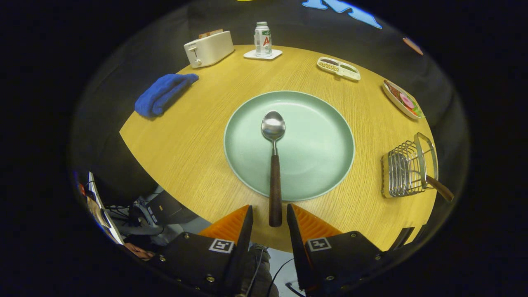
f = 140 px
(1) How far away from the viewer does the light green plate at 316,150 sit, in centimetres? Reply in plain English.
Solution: About 19.7 cm.
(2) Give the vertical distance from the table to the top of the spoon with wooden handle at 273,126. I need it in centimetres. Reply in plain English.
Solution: Its top is 4.3 cm up.
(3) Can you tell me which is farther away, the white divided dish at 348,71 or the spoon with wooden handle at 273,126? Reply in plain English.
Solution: I'd go with the white divided dish.
